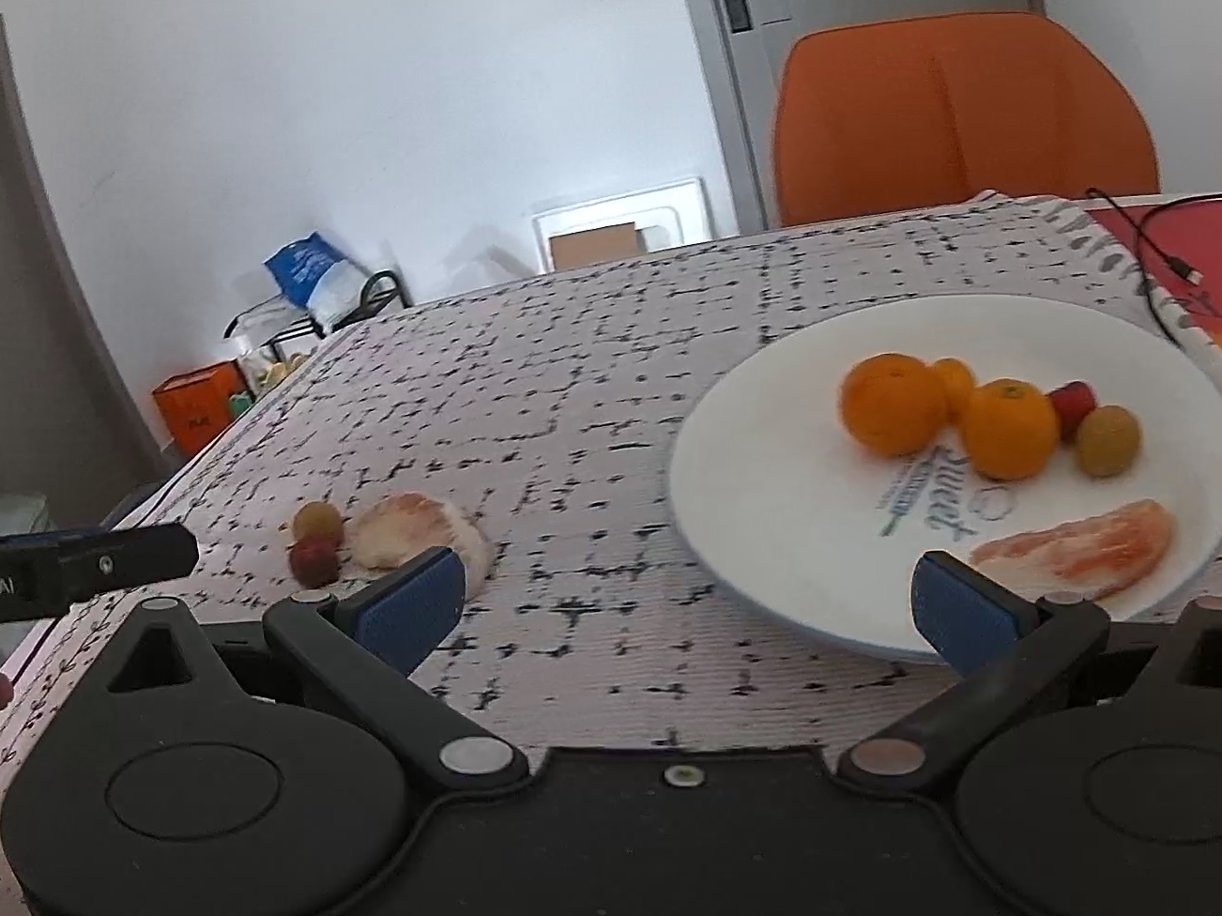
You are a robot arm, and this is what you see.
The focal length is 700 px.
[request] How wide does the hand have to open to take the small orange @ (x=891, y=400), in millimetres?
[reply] I'd put it at 41 millimetres.
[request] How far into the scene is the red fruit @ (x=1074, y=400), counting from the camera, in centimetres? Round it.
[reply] It's roughly 24 centimetres from the lens.
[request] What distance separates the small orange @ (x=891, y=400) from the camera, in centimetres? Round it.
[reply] Somewhere near 26 centimetres.
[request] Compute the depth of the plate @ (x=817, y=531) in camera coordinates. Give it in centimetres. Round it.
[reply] I'd estimate 24 centimetres.
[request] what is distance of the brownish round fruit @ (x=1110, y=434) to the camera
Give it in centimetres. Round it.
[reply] Somewhere near 22 centimetres.
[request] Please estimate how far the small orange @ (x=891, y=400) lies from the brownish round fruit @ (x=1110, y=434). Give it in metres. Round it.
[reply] roughly 0.09 metres
